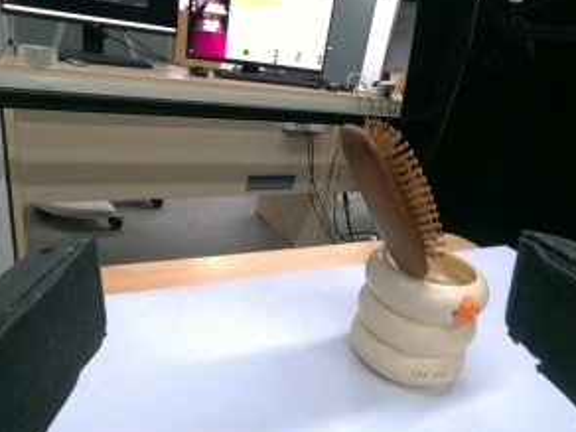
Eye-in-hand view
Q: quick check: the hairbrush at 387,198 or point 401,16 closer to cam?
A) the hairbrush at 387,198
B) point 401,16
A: A) the hairbrush at 387,198
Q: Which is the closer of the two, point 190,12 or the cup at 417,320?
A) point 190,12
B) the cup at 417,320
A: B) the cup at 417,320
